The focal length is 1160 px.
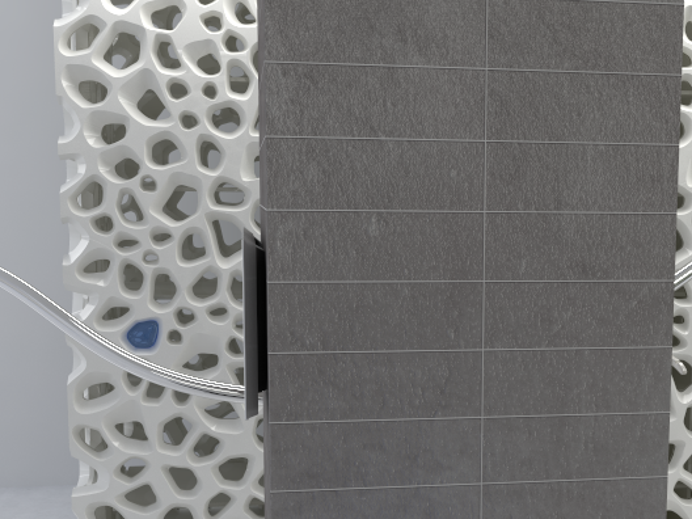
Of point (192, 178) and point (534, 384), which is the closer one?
point (534, 384)

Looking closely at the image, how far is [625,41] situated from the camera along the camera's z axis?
7.30ft

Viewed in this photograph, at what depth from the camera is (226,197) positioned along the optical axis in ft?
24.2

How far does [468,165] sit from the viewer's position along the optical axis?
2213mm

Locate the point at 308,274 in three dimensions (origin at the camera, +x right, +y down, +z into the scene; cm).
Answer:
(-7, 3, 220)

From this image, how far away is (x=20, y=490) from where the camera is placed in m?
7.28

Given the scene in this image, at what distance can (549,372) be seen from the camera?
2.25 m

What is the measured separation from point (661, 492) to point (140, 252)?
3.24 m

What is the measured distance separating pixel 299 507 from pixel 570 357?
0.60 meters

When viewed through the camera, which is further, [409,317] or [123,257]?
[123,257]

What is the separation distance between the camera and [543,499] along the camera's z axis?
2265mm

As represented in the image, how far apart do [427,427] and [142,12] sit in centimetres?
329

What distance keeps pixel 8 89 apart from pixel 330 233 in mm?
5487

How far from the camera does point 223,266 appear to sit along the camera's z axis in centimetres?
515

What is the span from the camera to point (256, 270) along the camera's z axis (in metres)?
2.28

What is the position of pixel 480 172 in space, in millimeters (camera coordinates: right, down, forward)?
(256, -166, 2217)

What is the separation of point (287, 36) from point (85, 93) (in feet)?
10.5

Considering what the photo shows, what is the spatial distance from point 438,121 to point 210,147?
4.17 meters

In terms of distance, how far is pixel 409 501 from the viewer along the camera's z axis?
224cm

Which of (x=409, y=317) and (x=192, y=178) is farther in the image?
(x=192, y=178)

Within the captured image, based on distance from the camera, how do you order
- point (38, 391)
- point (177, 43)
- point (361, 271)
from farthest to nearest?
1. point (38, 391)
2. point (177, 43)
3. point (361, 271)

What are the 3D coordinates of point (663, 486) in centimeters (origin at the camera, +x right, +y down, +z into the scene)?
(64, 46, 228)

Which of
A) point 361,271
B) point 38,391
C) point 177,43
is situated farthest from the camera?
point 38,391
